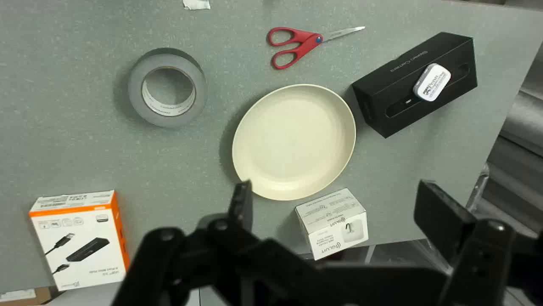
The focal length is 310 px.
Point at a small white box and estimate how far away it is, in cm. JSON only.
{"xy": [332, 217], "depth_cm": 66.4}
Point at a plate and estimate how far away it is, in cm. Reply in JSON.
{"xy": [293, 145], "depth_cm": 63.2}
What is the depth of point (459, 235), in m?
0.12
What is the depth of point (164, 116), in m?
0.50
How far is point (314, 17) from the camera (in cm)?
52.9
